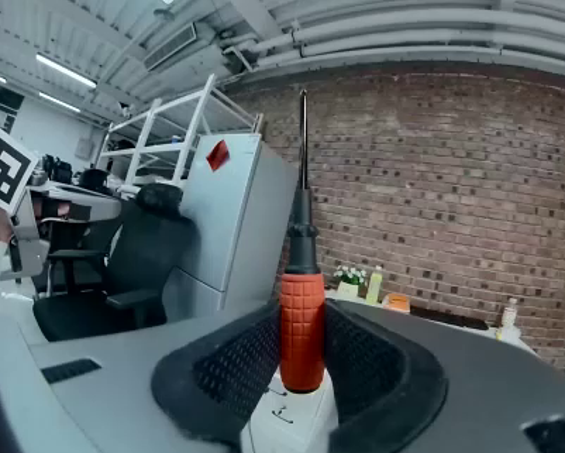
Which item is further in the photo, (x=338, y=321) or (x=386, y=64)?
(x=386, y=64)

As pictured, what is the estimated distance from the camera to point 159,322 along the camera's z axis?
105.1cm

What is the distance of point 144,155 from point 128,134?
173.4cm

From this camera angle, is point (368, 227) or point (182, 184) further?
point (182, 184)

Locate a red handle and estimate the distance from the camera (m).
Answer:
(302, 328), 0.106 m

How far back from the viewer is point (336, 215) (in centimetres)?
141.5

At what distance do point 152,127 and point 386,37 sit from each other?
285.2 centimetres

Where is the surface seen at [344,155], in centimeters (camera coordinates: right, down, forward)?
(43.9, -49.9, 141.4)

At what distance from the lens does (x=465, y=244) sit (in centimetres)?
96.7

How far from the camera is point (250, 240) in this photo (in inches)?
47.13

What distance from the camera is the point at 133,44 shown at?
1.96 metres

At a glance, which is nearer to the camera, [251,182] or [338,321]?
[338,321]

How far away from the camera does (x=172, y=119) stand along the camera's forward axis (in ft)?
6.76

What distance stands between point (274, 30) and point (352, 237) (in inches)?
78.53

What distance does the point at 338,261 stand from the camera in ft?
4.51

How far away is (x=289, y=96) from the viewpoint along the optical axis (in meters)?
1.75

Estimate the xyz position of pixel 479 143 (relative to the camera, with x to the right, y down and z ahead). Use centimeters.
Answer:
(120.4, -48.2, 92.3)

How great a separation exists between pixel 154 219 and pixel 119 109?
3.37 metres
